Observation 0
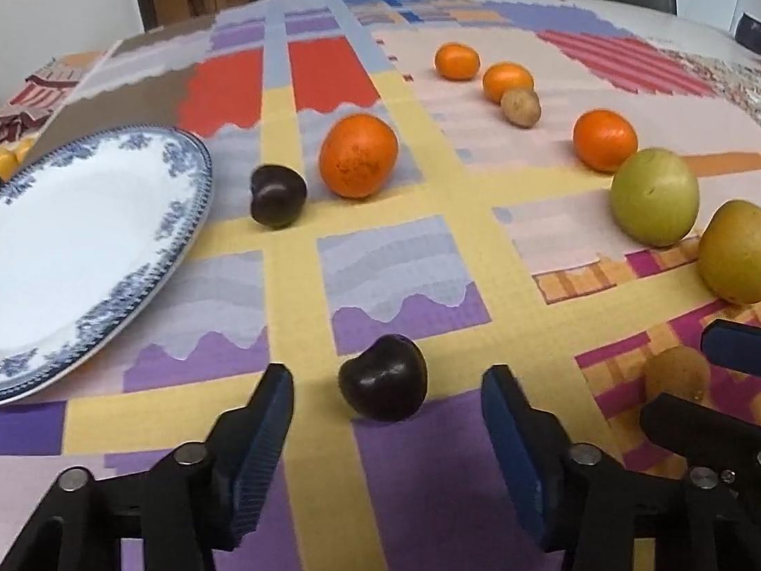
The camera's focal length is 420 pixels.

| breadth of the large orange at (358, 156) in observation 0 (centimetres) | 3.6 |
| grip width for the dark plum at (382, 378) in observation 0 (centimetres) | 2.7 |
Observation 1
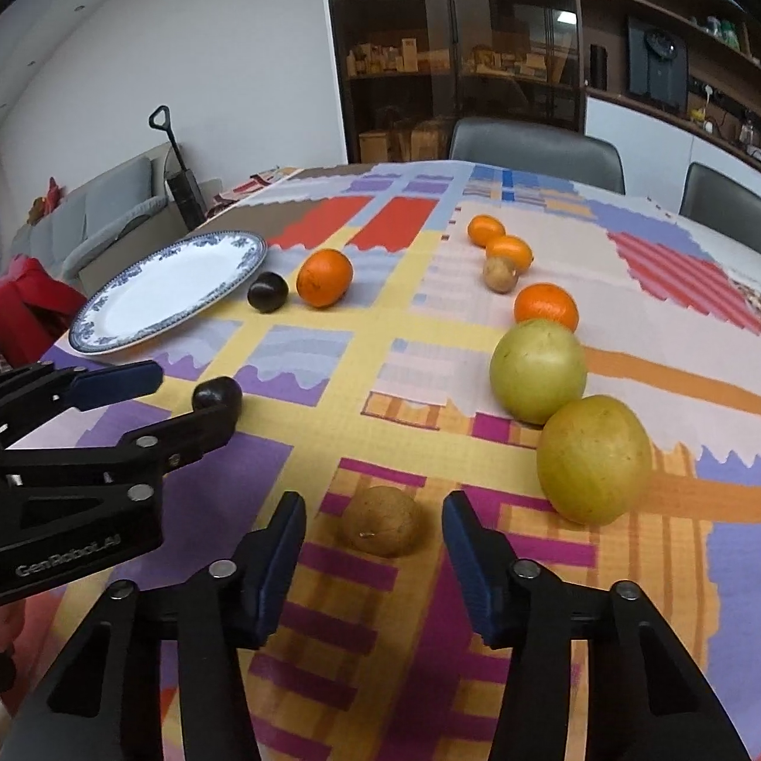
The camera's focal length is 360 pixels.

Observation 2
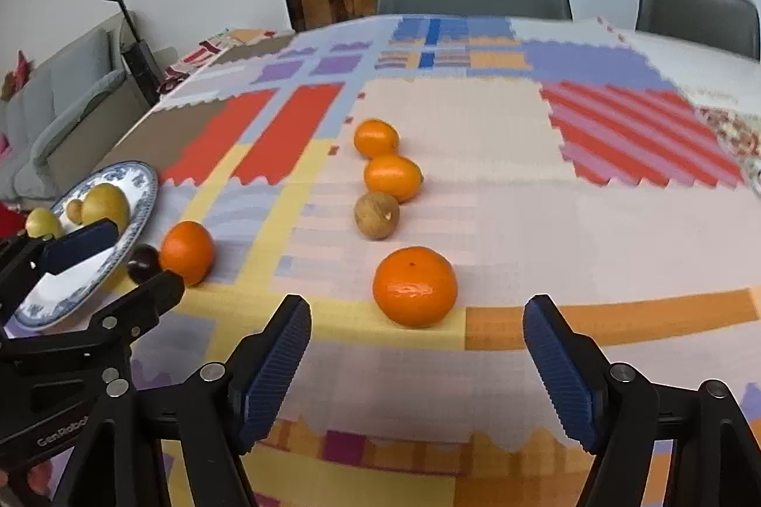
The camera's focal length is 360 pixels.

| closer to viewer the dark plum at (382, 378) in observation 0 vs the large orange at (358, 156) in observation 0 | dark plum |
